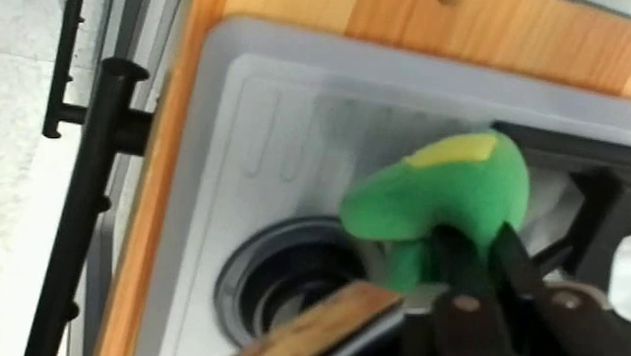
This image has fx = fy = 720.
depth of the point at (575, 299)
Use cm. About 12.4 centimeters
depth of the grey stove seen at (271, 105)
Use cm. About 16.7 centimeters
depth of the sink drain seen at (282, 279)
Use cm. About 18.3 centimeters
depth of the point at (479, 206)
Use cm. About 15.1 centimeters
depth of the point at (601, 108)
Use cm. About 19.7 centimeters
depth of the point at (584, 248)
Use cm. About 19.1 centimeters
